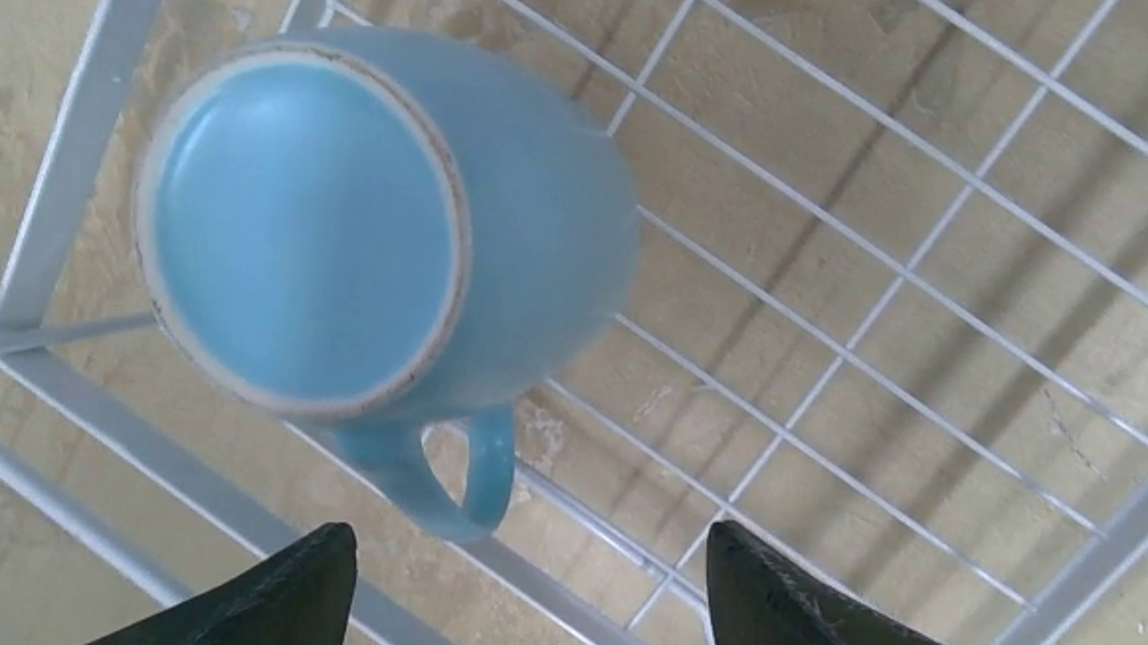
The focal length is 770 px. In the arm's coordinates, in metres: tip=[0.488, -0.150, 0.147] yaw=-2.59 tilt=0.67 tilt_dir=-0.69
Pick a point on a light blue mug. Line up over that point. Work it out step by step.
Light blue mug: at (388, 226)
Spot straight below the gripper: (633, 413)
Error right in the picture: about -0.012 m
Error up in the picture: about 0.058 m
Picture right, in the arm's axes = (cos(yaw), sin(yaw)) = (cos(-2.59), sin(-2.59)) = (-0.852, -0.524)
Picture up, in the arm's axes = (-sin(yaw), cos(yaw)) = (0.524, -0.852)
Move = error right * picture right + error up * picture up = -0.012 * (-0.852, -0.524) + 0.058 * (0.524, -0.852) = (0.041, -0.043) m
Goal = tip + move = (0.488, -0.150) + (0.041, -0.043) = (0.529, -0.193) m
Length of the move = sqrt(0.041^2 + (-0.043)^2) = 0.059 m
Lined up before moving (within 0.02 m)? 0.059 >= 0.02, so no
